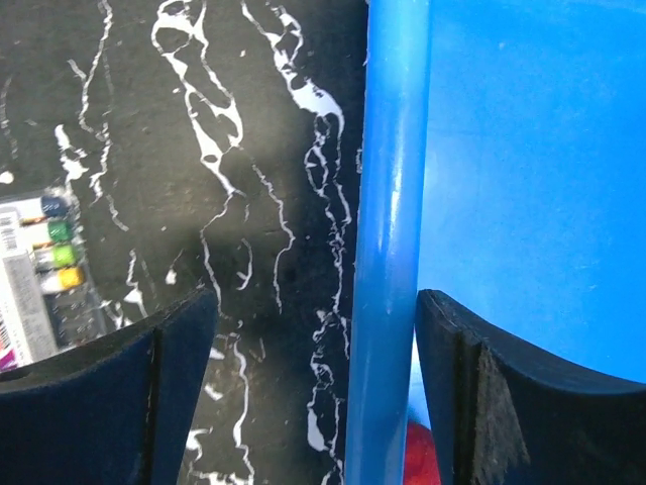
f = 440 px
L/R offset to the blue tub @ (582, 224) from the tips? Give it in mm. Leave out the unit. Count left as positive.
-161

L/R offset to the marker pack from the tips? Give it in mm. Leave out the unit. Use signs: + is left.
+148

